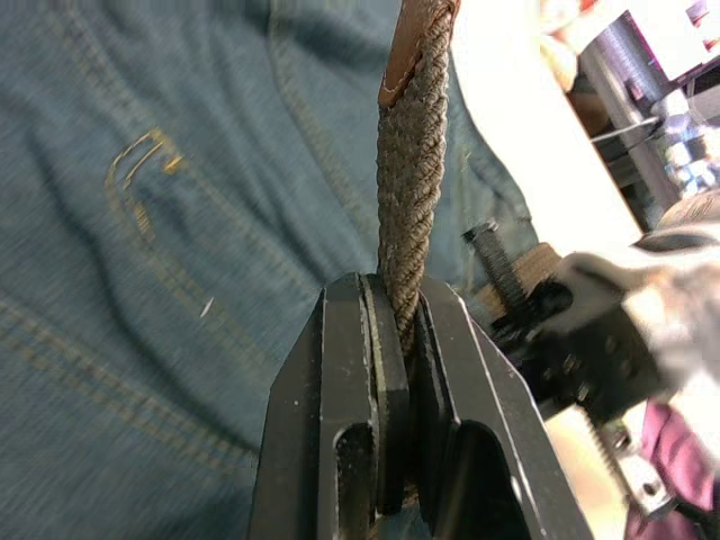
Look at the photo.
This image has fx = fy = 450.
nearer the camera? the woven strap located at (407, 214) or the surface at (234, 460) the woven strap located at (407, 214)
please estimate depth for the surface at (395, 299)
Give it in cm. 7.4 cm
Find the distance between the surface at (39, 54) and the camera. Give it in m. 0.154 m
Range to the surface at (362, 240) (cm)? 21.0 cm
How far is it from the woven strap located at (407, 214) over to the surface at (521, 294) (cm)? 14.8 cm
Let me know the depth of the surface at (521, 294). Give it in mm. 203 mm
